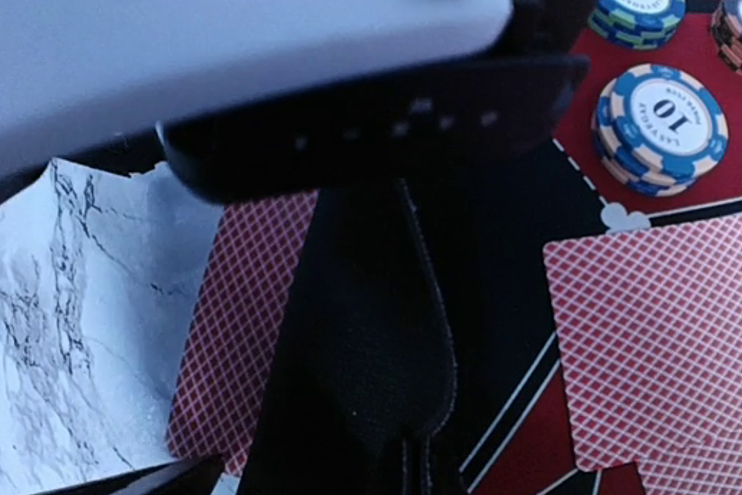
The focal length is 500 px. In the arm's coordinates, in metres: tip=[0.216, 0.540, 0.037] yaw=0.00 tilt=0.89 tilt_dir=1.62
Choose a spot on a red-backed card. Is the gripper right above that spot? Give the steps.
Red-backed card: at (688, 342)
Going straight down, the gripper lands at: (419, 453)
Error right in the image ≈ 0.075 m
Error up in the image ≈ 0.024 m
Image right, in the arm's axes = (cos(yaw), sin(yaw)) = (cos(0.00), sin(0.00)) = (1.000, 0.000)
Image up, in the arm's axes = (-sin(yaw), cos(yaw)) = (0.000, 1.000)
Move = error right × image right + error up × image up = 0.075 × (1.000, 0.000) + 0.024 × (0.000, 1.000) = (0.075, 0.024) m
Goal = tip + move = (0.216, 0.540) + (0.075, 0.024) = (0.291, 0.564) m
Distance to move = √(0.075² + 0.024²) = 0.079 m
Lined up (within 0.02 m)? 0.079 ≥ 0.02, so no
